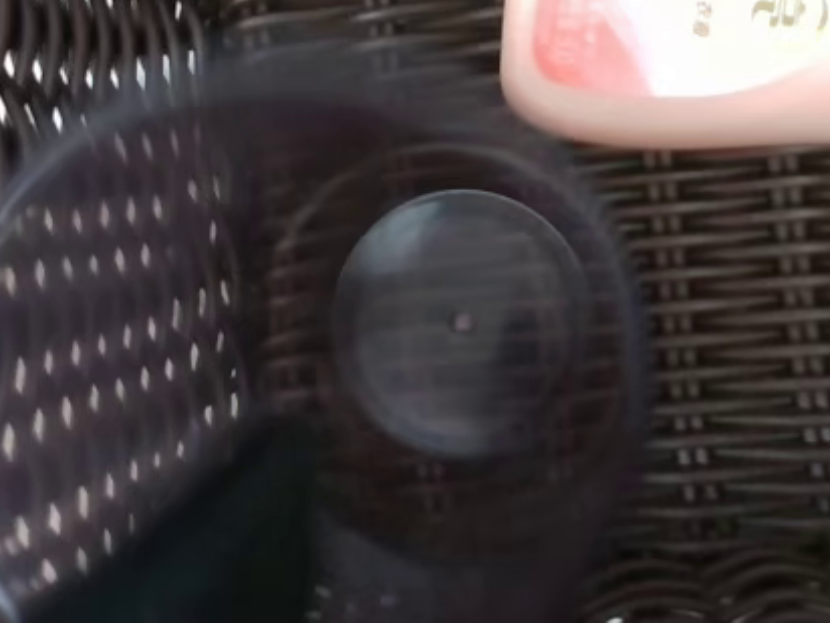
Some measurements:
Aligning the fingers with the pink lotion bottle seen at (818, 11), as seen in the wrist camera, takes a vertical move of 3cm up.
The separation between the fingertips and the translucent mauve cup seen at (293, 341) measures 10cm.
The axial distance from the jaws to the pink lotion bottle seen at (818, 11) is 6cm.
